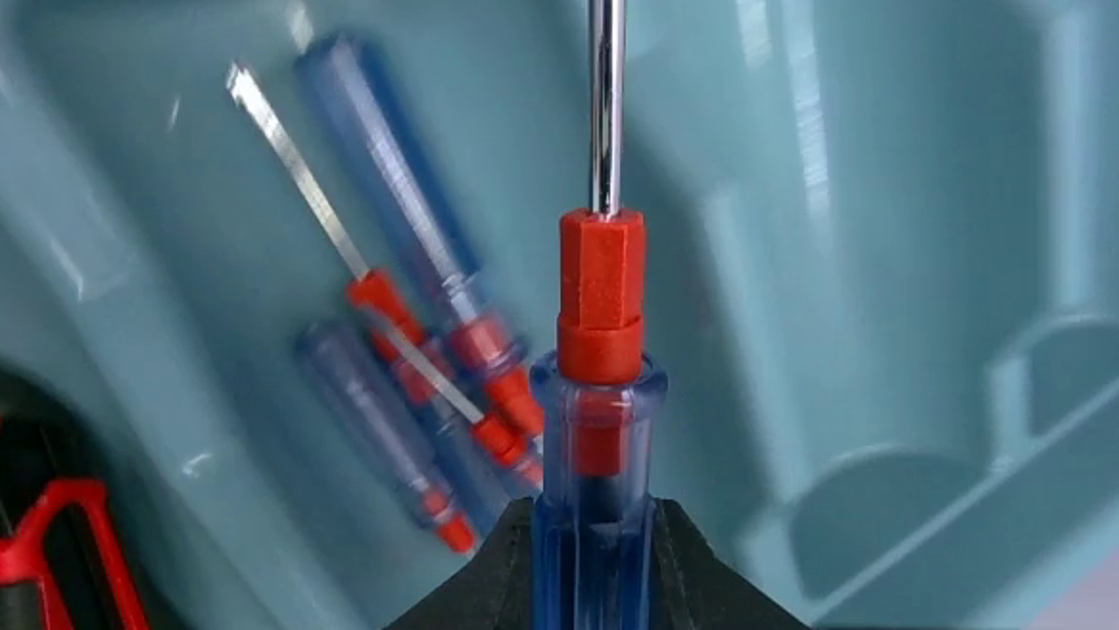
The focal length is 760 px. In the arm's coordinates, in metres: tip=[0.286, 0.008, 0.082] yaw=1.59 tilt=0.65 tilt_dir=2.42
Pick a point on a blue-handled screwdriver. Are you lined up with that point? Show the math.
Blue-handled screwdriver: pixel (594, 509)
Where the gripper would land if lowered straight down: (464, 391)
Offset right in the image ≈ -0.009 m (as if seen from straight overhead; perspective puts the point's pixel right of the landing spot)
Offset up in the image ≈ 0.014 m (as if seen from straight overhead; perspective puts the point's pixel below the landing spot)
Image right, in the arm's axes = (cos(yaw), sin(yaw)) = (cos(1.59), sin(1.59)) = (-0.019, 1.000)
Image up, in the arm's axes = (-sin(yaw), cos(yaw)) = (-1.000, -0.019)
Move = offset right × image right + offset up × image up = -0.009 × (-0.019, 1.000) + 0.014 × (-1.000, -0.019) = (-0.014, -0.009) m
Goal = tip + move = (0.286, 0.008) + (-0.014, -0.009) = (0.272, -0.001) m
Length of the move = √((-0.014)² + (-0.009)²) = 0.017 m
Lined up (within 0.02 m)? 0.017 < 0.02, so yes
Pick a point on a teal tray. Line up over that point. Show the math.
Teal tray: pixel (897, 219)
Where the gripper would land if lowered straight down: (464, 391)
Offset right in the image ≈ 0.155 m
Offset up in the image ≈ 0.037 m
Image right, in the arm's axes = (cos(yaw), sin(yaw)) = (cos(1.59), sin(1.59)) = (-0.019, 1.000)
Image up, in the arm's axes = (-sin(yaw), cos(yaw)) = (-1.000, -0.019)
Move = offset right × image right + offset up × image up = 0.155 × (-0.019, 1.000) + 0.037 × (-1.000, -0.019) = (-0.040, 0.154) m
Goal = tip + move = (0.286, 0.008) + (-0.040, 0.154) = (0.246, 0.162) m
Length of the move = √((-0.040)² + 0.154²) = 0.159 m
Already lined up (within 0.02 m)? 0.159 ≥ 0.02, so no
